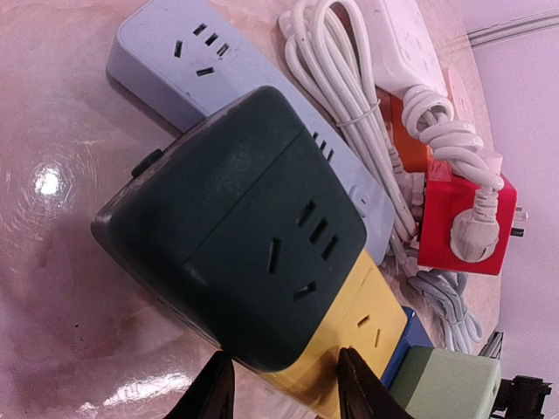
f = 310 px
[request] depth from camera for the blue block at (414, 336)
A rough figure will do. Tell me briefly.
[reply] About 13 centimetres from the camera.
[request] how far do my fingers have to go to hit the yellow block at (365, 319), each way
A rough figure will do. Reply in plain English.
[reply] Estimate: 3 centimetres to the right, 0 centimetres up and 2 centimetres forward.
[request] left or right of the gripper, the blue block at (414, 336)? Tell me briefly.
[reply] Hmm, right.
